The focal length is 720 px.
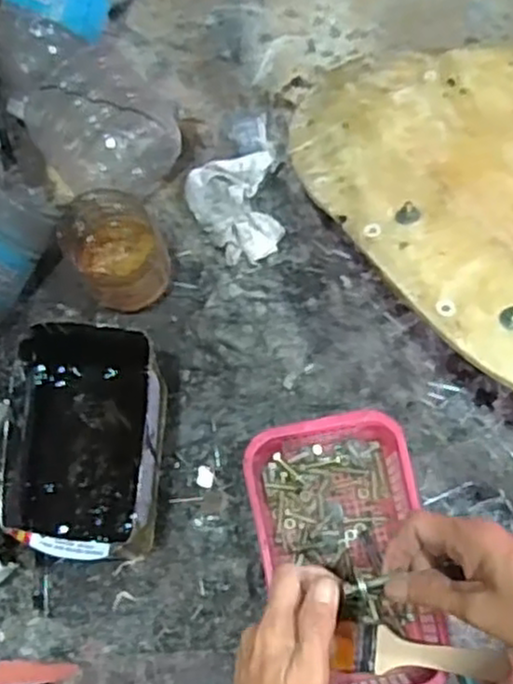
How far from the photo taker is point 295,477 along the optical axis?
0.610 m

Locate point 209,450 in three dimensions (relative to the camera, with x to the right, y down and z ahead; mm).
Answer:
(-42, 102, 638)

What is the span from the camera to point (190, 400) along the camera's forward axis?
2.155 ft

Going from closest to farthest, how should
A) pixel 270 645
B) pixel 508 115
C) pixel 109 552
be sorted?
pixel 270 645 < pixel 109 552 < pixel 508 115

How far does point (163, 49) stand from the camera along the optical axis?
75.4 cm

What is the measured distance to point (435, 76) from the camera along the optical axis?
0.649 m

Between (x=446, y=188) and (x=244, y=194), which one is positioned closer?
(x=446, y=188)

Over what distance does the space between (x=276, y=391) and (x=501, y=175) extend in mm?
246

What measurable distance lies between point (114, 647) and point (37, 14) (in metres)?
0.528

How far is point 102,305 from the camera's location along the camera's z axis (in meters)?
0.686

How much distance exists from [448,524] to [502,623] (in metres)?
0.065

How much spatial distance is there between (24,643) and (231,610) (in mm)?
193

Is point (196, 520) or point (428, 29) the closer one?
point (196, 520)

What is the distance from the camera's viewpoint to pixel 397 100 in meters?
0.645

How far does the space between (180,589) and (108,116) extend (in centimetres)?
39.1

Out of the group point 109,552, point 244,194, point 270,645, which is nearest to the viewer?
point 270,645

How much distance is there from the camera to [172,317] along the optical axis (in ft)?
2.248

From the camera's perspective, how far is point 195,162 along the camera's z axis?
721 mm

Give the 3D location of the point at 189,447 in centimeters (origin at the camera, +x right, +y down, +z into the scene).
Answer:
(-6.0, 9.8, 64.0)

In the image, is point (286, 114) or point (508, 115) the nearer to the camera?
point (508, 115)

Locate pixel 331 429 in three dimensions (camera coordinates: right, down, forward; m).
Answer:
(0.062, 0.076, 0.589)

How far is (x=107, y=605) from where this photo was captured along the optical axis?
59.1 cm

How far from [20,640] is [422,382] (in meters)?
0.428
